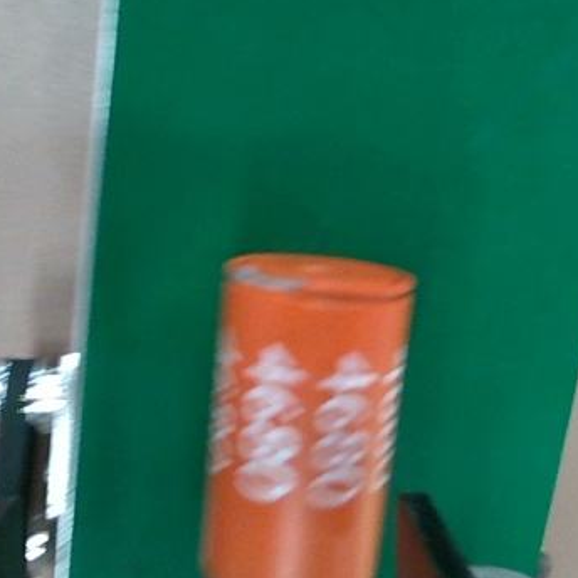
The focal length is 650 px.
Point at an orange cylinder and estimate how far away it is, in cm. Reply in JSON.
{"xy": [310, 425], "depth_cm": 14.4}
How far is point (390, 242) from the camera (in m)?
0.180
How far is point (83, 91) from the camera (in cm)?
22.7
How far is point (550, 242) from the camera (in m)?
0.186
